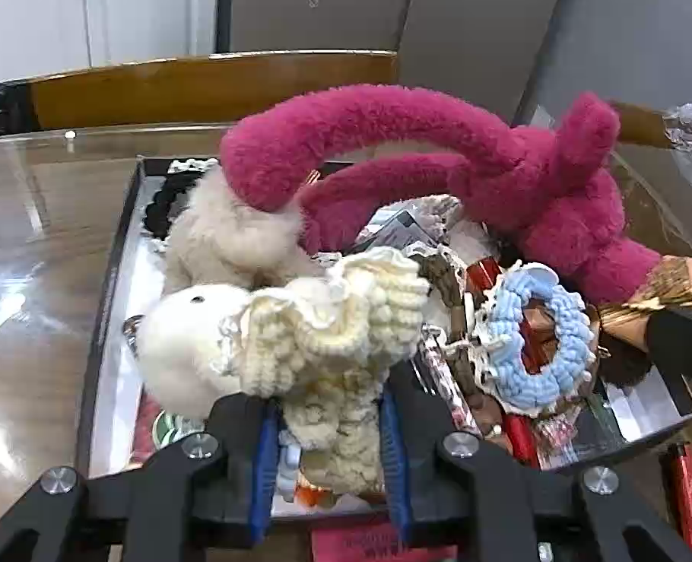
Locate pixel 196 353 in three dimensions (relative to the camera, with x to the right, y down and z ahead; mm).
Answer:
(-52, 26, 156)

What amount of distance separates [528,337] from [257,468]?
0.161m

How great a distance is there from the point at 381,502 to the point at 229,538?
10.6 cm

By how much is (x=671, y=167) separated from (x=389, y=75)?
0.407m

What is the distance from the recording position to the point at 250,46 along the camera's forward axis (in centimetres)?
104.4

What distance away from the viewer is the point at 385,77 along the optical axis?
465mm

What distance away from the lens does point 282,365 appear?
0.091m

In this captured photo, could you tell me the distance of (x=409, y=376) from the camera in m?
0.108

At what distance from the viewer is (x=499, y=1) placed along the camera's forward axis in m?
1.058

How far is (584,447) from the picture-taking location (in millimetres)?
221

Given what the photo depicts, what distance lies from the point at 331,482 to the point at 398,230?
0.197 metres

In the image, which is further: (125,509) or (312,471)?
(312,471)

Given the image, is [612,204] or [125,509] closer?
[125,509]

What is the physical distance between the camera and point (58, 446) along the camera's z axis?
18.7 cm

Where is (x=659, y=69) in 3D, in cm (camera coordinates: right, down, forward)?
(78.2, -49.3, 87.1)

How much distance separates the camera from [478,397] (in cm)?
19.7

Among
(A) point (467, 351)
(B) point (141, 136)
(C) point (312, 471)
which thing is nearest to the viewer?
(C) point (312, 471)

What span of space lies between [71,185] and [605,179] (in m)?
0.350

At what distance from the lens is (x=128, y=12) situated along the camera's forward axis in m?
1.209

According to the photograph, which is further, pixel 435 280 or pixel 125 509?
pixel 435 280

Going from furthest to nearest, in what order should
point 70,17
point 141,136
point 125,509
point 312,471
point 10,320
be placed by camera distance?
point 70,17, point 141,136, point 10,320, point 312,471, point 125,509

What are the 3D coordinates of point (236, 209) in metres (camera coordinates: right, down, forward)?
(-0.049, -0.031, 0.201)

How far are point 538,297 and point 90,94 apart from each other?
44.3cm
